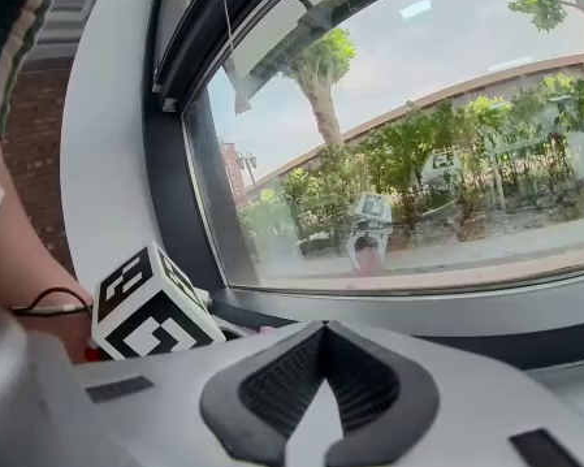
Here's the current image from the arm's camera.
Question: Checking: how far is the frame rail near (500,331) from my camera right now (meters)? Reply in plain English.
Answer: The frame rail near (500,331) has a depth from the camera of 0.100 meters.

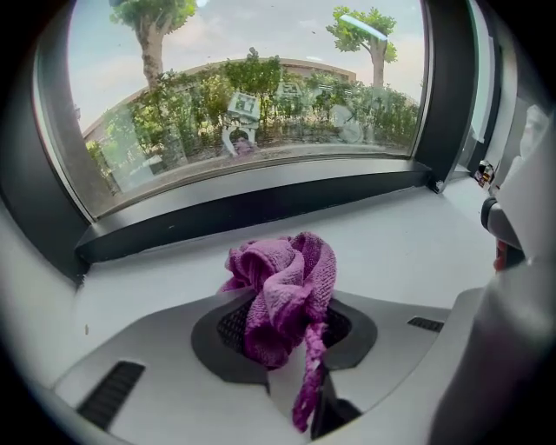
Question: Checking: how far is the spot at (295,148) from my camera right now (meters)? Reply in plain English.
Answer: The spot at (295,148) has a depth from the camera of 0.207 meters.

